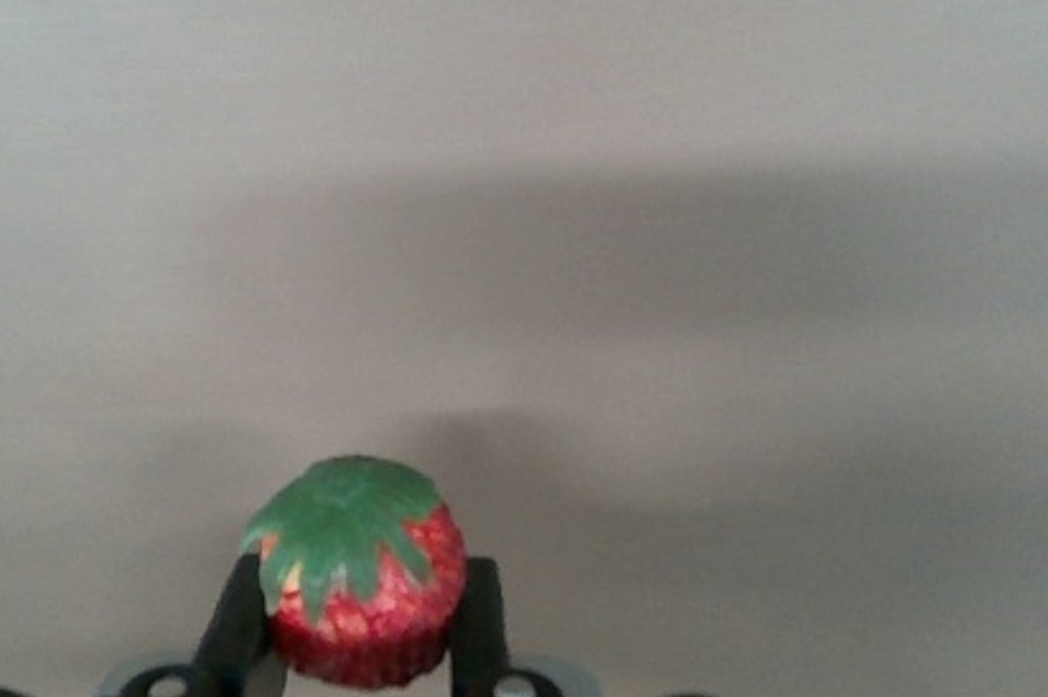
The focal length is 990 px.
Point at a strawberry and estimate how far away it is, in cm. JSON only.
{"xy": [359, 545], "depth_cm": 13.6}
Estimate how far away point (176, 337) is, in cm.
18.8
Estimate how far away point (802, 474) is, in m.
0.191
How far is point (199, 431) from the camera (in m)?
0.191
